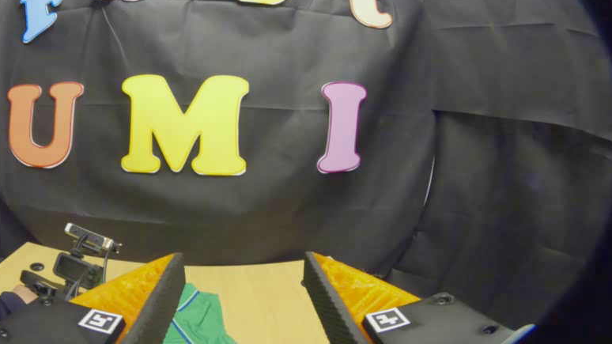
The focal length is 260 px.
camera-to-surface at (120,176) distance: 22.4 inches
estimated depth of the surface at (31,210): 17.1 inches
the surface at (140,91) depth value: 22.2 inches
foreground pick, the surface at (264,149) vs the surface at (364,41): the surface at (264,149)
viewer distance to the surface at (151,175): 23.8 inches
